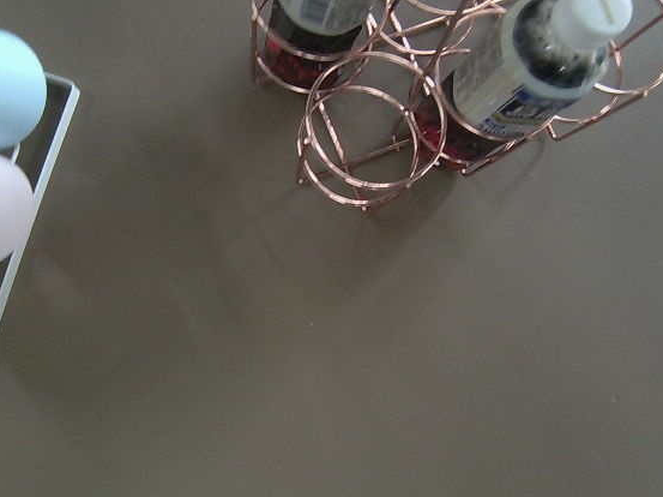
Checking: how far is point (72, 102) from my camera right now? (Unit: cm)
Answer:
The camera is separated from point (72, 102) by 40.8 centimetres.
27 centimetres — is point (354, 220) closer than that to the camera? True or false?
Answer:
false
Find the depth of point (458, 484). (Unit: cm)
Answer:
The distance between the lens and point (458, 484) is 43.2 centimetres.
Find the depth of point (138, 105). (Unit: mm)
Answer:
Point (138, 105) is at a depth of 421 millimetres.
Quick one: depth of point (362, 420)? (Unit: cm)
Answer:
The range from the camera to point (362, 420) is 42.5 centimetres.
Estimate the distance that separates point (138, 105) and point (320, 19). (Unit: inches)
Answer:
Taking depth into account, point (138, 105) and point (320, 19) are 6.5 inches apart.
